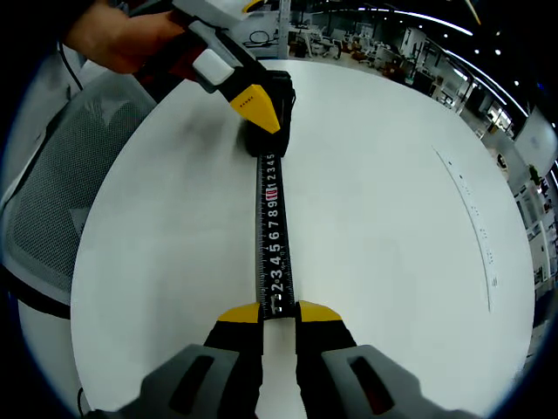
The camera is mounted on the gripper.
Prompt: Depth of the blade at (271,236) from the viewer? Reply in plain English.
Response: The blade at (271,236) appears at a camera distance of 13.6 cm.

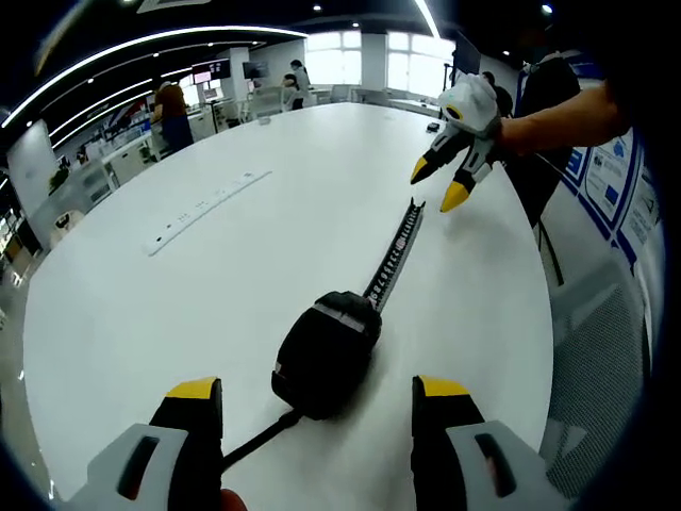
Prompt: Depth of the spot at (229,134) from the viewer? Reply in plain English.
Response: The spot at (229,134) appears at a camera distance of 75.0 cm.

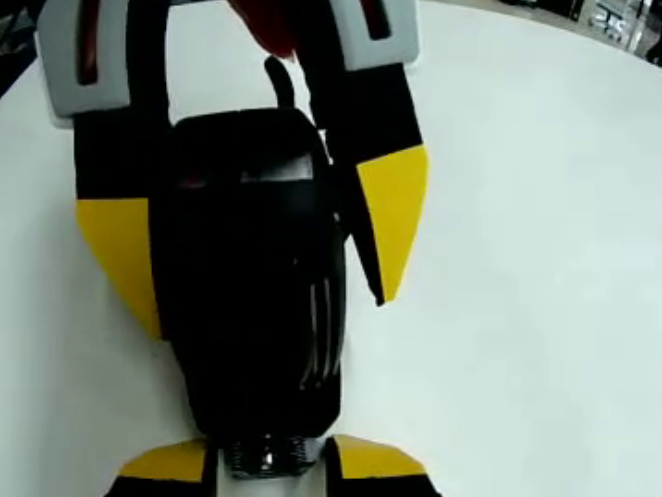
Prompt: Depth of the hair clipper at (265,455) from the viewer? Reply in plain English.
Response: The hair clipper at (265,455) appears at a camera distance of 10.3 cm.

